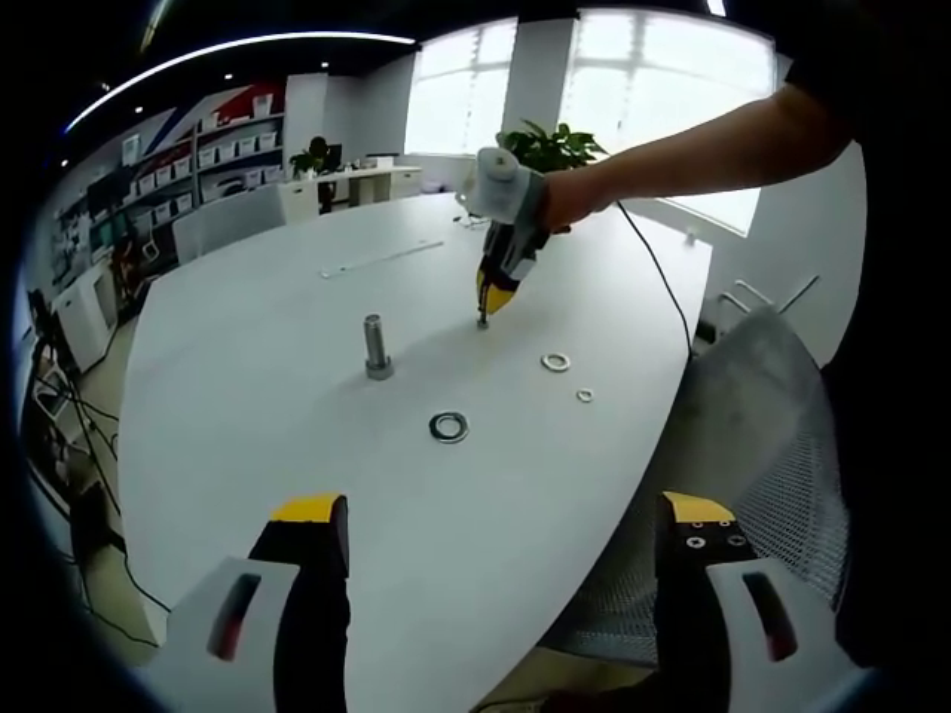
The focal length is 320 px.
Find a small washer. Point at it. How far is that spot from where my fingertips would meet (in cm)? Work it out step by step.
Where the fingertips would meet: at (501, 510), depth ≈ 11.6 cm
Small washer: at (453, 416), depth ≈ 29.1 cm
Ahead = object depth − fingertip depth = 29.1 − 11.6 = 17.5 cm
Right of the fingertips ≈ -4.0 cm
Down from the fingertips ≈ -0.9 cm
Total distance = √(ahead² + right² + down²) = √(17.5² + (-4.0)² + (-0.9)²) = 18.0 cm
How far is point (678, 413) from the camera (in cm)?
33.8
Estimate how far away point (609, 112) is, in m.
1.899
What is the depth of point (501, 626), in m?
0.150
